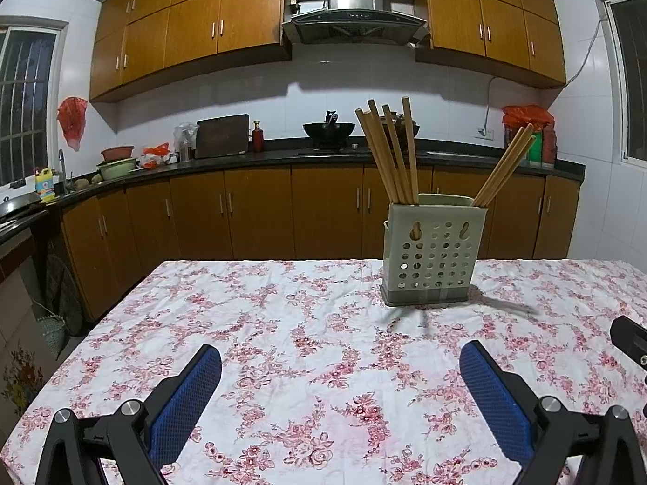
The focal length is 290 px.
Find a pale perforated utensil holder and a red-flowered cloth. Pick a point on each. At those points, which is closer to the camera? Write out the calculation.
Pale perforated utensil holder: at (431, 268), depth ≈ 37.6 cm
Red-flowered cloth: at (340, 434), depth ≈ 21.1 cm
Comparison: 21.1 < 37.6
Answer: red-flowered cloth
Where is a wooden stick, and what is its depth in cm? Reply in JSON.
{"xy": [402, 173], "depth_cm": 30.6}
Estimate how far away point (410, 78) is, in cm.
171.8
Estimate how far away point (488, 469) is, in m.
0.162
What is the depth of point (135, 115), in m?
1.738
